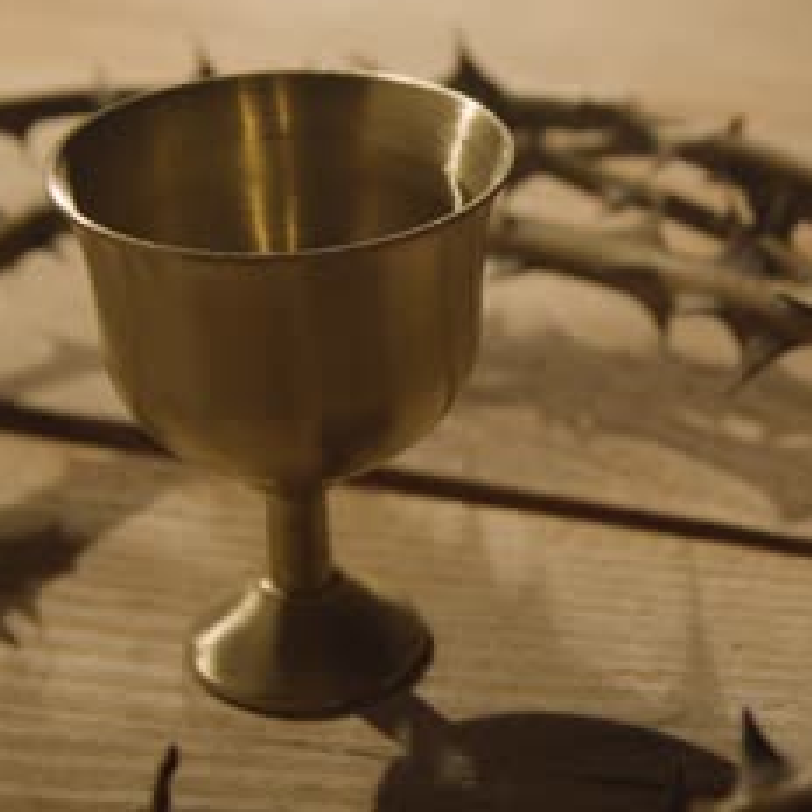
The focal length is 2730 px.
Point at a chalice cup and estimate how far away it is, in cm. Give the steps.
Location: (288, 330)
Endpoints: (274, 78), (309, 715)
Size in pixels = √((309 - 274)² + (715 - 78)²) = 638 px
Physical size ≈ 8.2 cm
Distance from the camera = focal length · physical size / size in pixels = 2730 · 8.2 / 638 = 35.1 cm
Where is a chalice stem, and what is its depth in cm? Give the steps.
Location: (299, 540)
Endpoints: (299, 589), (302, 491)
Size in pixels = √((302 - 299)² + (589 - 491)²) = 98 px
Physical size ≈ 1.3 cm
Distance from the camera = focal length · physical size / size in pixels = 2730 · 1.3 / 98 = 36.2 cm
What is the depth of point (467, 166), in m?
0.351
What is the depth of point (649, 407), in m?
0.441
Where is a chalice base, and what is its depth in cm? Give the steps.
Location: (309, 649)
Endpoints: (190, 656), (432, 642)
Size in pixels = √((432 - 190)² + (656 - 642)²) = 242 px
Physical size ≈ 3.3 cm
Distance from the camera = focal length · physical size / size in pixels = 2730 · 3.3 / 242 = 37.2 cm
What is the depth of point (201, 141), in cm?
36.4
